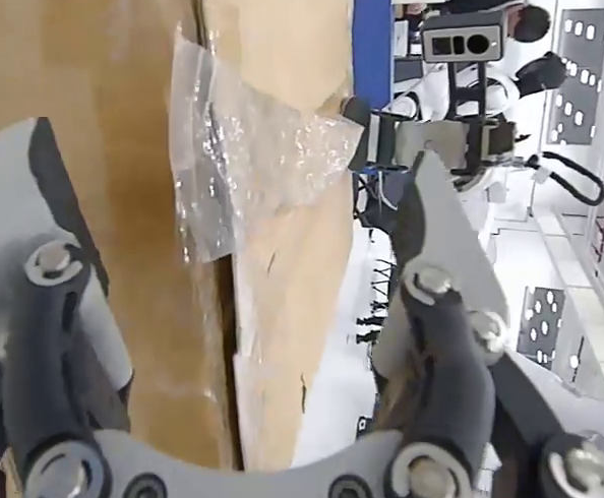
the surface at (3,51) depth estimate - 5 inches
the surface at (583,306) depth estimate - 273 inches
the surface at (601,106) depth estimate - 268 inches
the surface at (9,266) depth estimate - 3 inches
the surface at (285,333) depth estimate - 9 inches
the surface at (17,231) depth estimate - 3 inches
